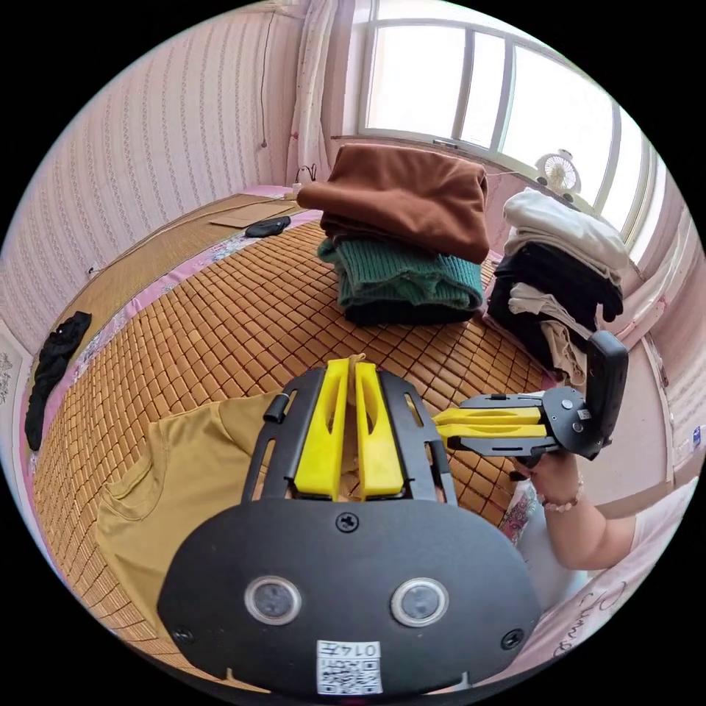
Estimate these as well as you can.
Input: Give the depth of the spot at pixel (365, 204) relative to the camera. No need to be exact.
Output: 28 cm
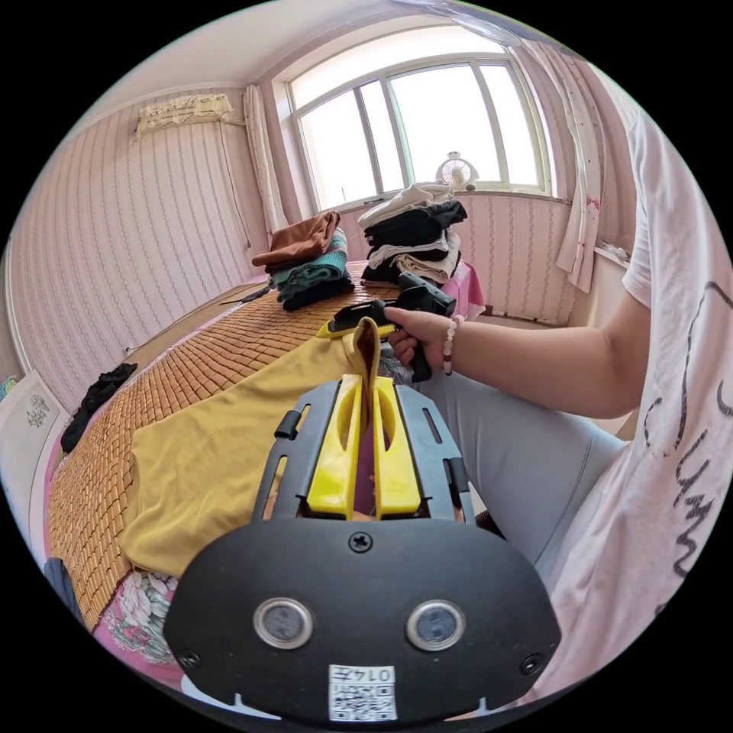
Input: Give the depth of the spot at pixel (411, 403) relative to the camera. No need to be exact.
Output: 10 cm
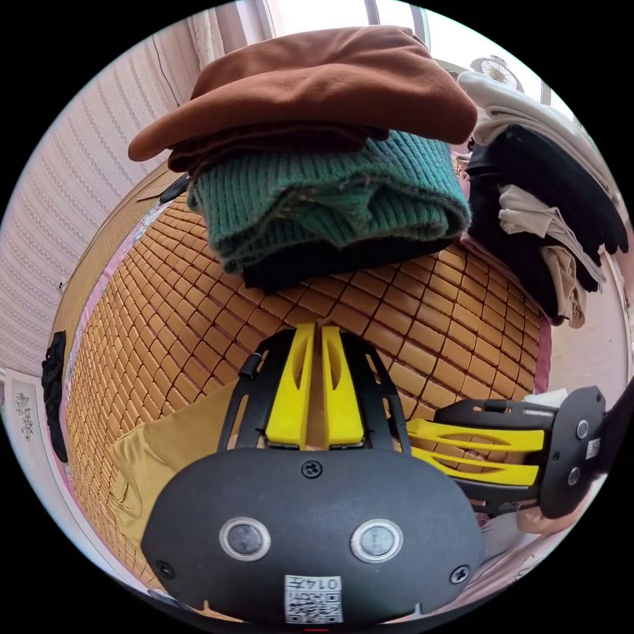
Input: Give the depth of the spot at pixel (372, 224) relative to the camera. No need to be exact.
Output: 12 cm
